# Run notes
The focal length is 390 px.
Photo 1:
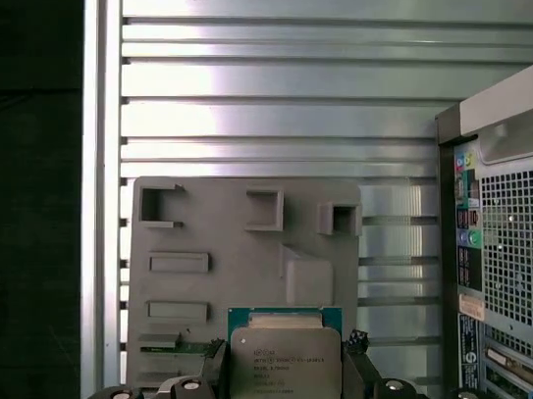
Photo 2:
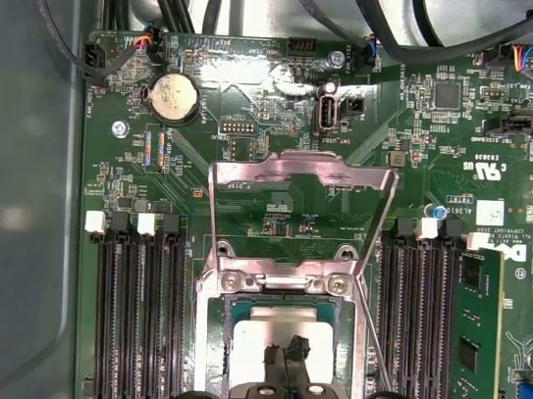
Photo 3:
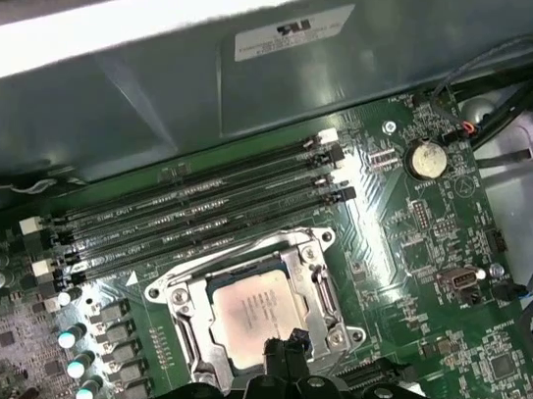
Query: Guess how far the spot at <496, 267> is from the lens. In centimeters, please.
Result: 21.9 centimeters
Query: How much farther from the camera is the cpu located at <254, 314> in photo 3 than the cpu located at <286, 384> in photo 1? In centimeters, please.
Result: 4.9 centimeters
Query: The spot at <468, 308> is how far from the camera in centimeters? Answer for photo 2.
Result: 16.4 centimeters
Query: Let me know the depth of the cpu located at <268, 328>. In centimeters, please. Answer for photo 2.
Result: 16.7 centimeters
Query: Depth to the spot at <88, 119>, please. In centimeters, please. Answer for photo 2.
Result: 17.1 centimeters
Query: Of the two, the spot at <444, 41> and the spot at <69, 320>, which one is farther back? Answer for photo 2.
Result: the spot at <444, 41>
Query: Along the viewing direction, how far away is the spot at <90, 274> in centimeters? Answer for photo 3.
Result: 19.4 centimeters
